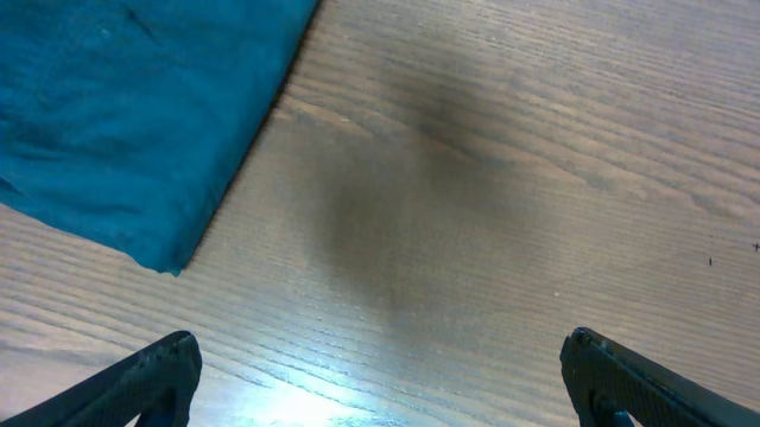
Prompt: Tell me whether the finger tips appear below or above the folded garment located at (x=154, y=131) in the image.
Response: below

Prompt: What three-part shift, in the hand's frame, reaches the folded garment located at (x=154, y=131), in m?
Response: left 0.137 m, up 0.016 m, forward 0.158 m

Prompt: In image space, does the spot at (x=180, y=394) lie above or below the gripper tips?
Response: below

